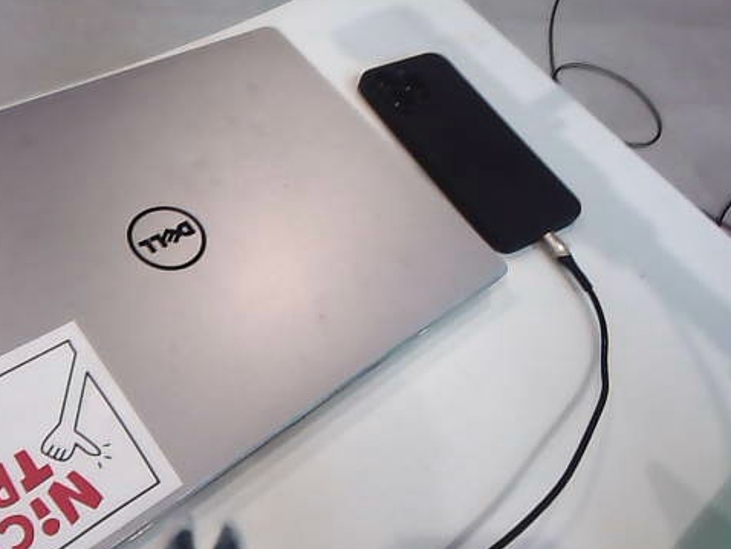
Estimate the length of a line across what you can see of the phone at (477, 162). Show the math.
Actual span: about 16.1 cm
Edges: (386, 65), (544, 233)
Apparent span = sqrt((544 - 386)^2 + (233 - 65)^2) = 231 px
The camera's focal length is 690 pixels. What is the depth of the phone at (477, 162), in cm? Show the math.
Distance = focal length * actual span / apparent span = 690 * 16.1 / 231 = 48.1 cm
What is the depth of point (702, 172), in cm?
159.3
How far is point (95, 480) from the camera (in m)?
0.282
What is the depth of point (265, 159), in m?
0.402
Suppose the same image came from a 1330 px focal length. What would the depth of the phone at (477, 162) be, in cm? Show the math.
Distance = focal length * actual span / apparent span = 1330 * 16.1 / 231 = 92.7 cm
